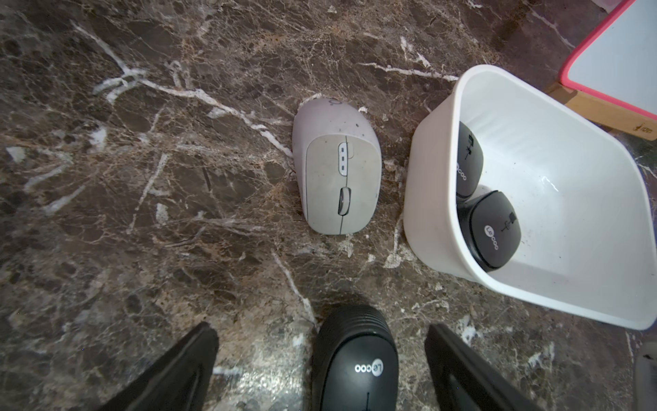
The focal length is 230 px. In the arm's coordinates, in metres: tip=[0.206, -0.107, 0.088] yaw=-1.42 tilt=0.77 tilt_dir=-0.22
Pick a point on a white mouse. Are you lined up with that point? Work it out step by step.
White mouse: at (336, 150)
Spot straight below the gripper: (285, 304)
Gap right in the image ≈ 0.024 m
Gap up in the image ≈ 0.099 m
Image right, in the arm's axes = (cos(yaw), sin(yaw)) = (cos(-1.42), sin(-1.42)) = (0.150, -0.989)
Image up, in the arm's axes = (-sin(yaw), cos(yaw)) = (0.989, 0.150)
Move = gap right × image right + gap up × image up = 0.024 × (0.150, -0.989) + 0.099 × (0.989, 0.150) = (0.102, -0.009) m
New position = tip + move = (0.206, -0.107) + (0.102, -0.009) = (0.308, -0.116) m
Distance to move = √(0.102² + (-0.009)²) = 0.102 m
Lined up (within 0.02 m)? 0.102 ≥ 0.02, so no
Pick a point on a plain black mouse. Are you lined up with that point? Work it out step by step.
Plain black mouse: at (489, 221)
Spot straight below the gripper: (285, 304)
Gap right in the image ≈ 0.171 m
Gap up in the image ≈ 0.060 m
Image right, in the arm's axes = (cos(yaw), sin(yaw)) = (cos(-1.42), sin(-1.42)) = (0.150, -0.989)
Image up, in the arm's axes = (-sin(yaw), cos(yaw)) = (0.989, 0.150)
Move = gap right × image right + gap up × image up = 0.171 × (0.150, -0.989) + 0.060 × (0.989, 0.150) = (0.085, -0.160) m
New position = tip + move = (0.206, -0.107) + (0.085, -0.160) = (0.291, -0.267) m
Distance to move = √(0.085² + (-0.160)²) = 0.181 m
Lined up (within 0.02 m)? 0.181 ≥ 0.02, so no
